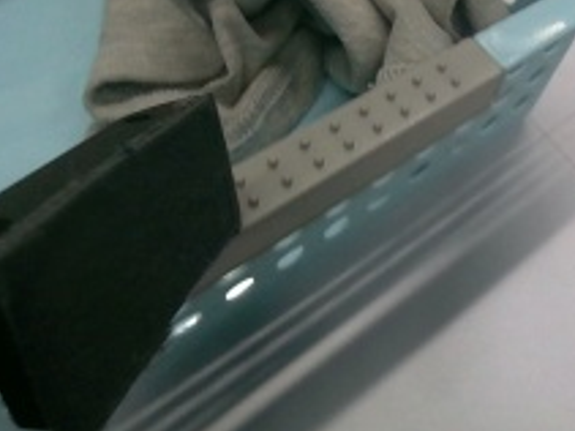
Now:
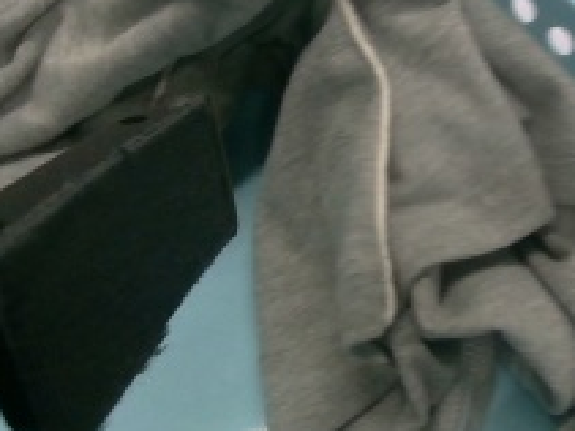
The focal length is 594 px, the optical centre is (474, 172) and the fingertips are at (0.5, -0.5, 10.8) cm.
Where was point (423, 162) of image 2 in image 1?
out of view
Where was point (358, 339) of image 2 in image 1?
out of view
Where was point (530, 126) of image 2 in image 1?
out of view
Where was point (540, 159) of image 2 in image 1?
out of view
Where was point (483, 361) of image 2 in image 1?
[308, 67]
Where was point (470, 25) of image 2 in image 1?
out of view
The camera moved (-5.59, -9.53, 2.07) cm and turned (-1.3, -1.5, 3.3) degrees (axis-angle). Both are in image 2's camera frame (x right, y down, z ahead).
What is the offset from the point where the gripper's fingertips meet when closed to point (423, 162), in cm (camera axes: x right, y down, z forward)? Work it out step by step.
Match in image 1: out of view, so can't triangulate
Depth by eye ≈ 16.9 cm
Right of the camera = (x - centre x) * depth / focal length = (423 - 474) * 16.9 / 594 = -1.5 cm
Down from the camera = (y - centre y) * depth / focal length = (162 - 172) * 16.9 / 594 = -0.3 cm
Offset = (right, down, depth) - fingertips = (-1.5, -0.3, 16.9) - (0.5, -0.5, 10.8) = (-2.0, 0.2, 6.1) cm
Would the fingertips close on that exact spot? no
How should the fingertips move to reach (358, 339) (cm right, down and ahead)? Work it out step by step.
Match in image 1: out of view, so can't triangulate
Depth by eye ≈ 14.0 cm
Right of the camera = (x - centre x) * depth / focal length = (358 - 474) * 14.0 / 594 = -2.7 cm
Down from the camera = (y - centre y) * depth / focal length = (339 - 172) * 14.0 / 594 = 3.9 cm
Offset = (right, down, depth) - fingertips = (-2.7, 3.9, 14.0) - (0.5, -0.5, 10.8) = (-3.2, 4.4, 3.2) cm
Would the fingertips close on that exact spot? no
